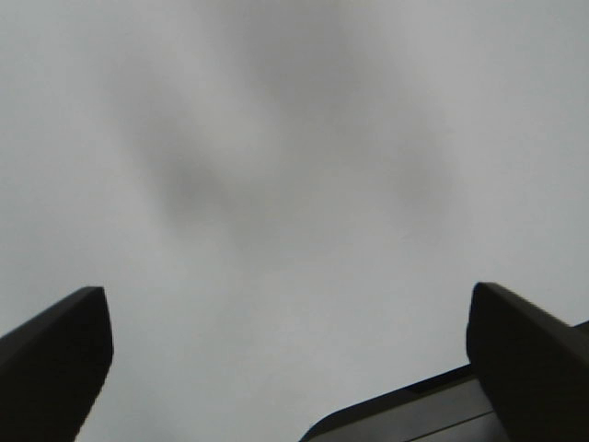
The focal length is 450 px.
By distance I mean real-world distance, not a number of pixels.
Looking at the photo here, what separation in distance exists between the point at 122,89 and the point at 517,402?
22.2 centimetres

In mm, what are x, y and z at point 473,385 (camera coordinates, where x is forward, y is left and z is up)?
(274, -108, -110)

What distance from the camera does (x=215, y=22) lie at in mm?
238

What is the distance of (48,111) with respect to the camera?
0.790 feet

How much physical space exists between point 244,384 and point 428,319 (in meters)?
0.117

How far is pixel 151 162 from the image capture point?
0.813 feet

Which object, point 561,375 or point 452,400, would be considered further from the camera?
point 452,400

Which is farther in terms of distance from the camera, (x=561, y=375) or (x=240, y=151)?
(x=240, y=151)

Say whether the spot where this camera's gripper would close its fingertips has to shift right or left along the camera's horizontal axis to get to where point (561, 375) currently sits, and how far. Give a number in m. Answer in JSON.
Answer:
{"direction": "right", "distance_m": 0.050}

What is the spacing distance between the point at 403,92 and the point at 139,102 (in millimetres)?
143

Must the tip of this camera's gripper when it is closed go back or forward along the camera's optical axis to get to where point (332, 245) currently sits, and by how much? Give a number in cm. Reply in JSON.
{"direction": "forward", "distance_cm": 14.1}

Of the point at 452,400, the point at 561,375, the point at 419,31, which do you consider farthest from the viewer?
the point at 452,400

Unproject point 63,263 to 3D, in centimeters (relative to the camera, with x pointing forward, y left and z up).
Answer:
(25.4, 12.7, -3.5)

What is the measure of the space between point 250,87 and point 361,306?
0.461ft

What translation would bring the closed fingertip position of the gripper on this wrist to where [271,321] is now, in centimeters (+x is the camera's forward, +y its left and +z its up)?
(14.6, 1.3, -3.9)

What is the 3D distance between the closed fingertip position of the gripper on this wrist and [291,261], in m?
0.141

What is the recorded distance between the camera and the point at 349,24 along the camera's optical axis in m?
0.243

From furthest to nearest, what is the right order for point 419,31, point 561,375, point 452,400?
1. point 452,400
2. point 419,31
3. point 561,375

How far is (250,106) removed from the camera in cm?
24.6

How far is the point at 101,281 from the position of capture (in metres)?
0.257

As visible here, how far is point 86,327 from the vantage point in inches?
4.18

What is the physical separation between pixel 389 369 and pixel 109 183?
0.196 meters

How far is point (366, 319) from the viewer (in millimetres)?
270

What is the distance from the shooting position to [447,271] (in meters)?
0.269

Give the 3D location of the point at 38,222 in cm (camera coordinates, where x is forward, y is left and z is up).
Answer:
(25.0, 13.9, -1.2)

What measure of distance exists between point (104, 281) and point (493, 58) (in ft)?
0.816
